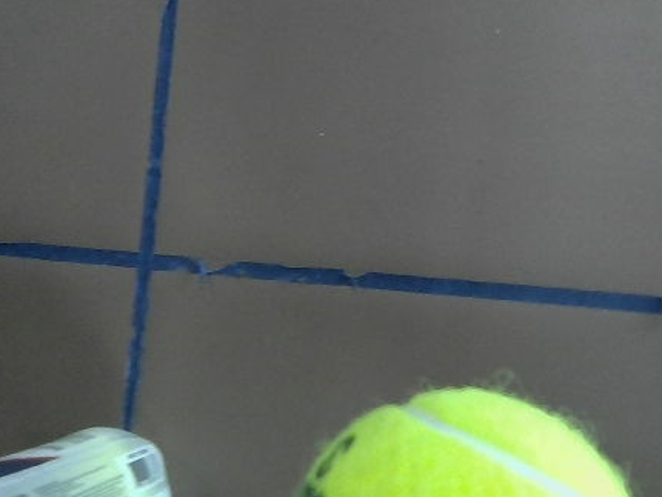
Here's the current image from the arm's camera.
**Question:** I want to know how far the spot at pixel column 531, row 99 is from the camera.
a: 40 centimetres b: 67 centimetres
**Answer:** a

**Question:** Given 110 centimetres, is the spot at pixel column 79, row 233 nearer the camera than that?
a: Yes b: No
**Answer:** a

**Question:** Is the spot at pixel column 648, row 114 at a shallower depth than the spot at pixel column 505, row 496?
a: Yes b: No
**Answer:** b

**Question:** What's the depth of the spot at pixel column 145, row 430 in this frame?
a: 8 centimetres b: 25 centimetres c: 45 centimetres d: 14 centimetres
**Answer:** c

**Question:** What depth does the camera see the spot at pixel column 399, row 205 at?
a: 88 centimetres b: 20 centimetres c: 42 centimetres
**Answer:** c

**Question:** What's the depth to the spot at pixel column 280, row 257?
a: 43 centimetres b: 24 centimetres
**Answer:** a

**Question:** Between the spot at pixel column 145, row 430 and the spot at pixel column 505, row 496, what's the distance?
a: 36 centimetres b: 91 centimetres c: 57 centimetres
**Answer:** a

